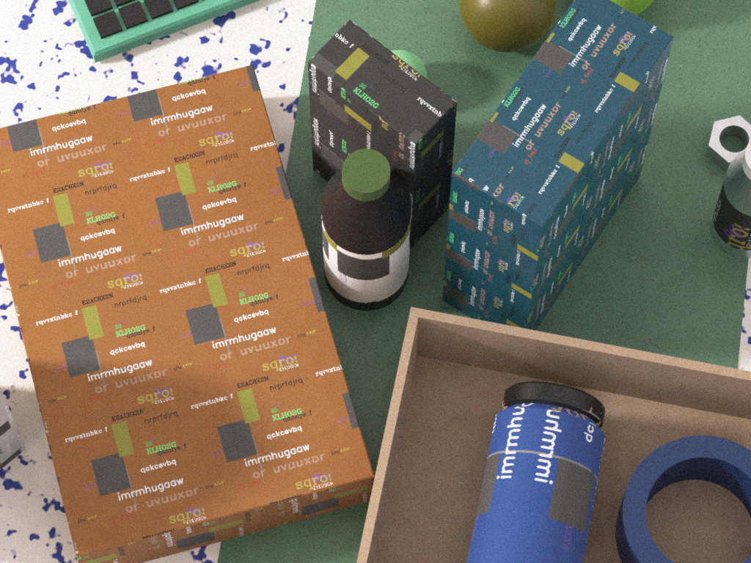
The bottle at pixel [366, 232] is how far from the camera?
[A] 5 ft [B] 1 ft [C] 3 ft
[A] 5 ft
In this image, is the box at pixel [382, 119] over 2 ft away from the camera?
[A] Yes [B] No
[A] Yes
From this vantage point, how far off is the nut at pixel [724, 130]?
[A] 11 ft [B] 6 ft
[B] 6 ft
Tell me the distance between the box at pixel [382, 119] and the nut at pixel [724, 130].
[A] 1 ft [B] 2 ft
[A] 1 ft
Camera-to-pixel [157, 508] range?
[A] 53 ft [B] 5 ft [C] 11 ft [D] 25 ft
[B] 5 ft
